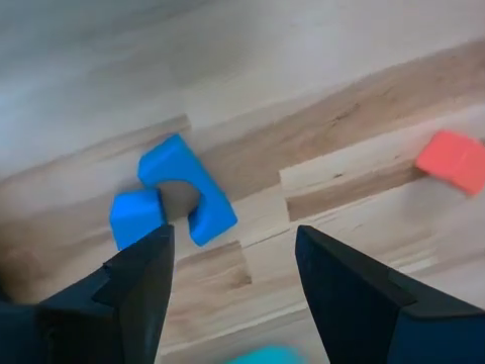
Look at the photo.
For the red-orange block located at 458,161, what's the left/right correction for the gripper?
Right by 5.8 inches
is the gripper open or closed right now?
it's open, with a clear gap between the two fingers.
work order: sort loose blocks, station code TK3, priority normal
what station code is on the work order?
TK3
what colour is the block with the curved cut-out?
blue
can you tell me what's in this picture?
a black gripper is over a wooden surface with two blue blocks, one with a curved cut-out, plus a red block off to the right and part of something teal at the bottom edge.
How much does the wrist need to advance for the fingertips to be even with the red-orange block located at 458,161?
4.1 inches
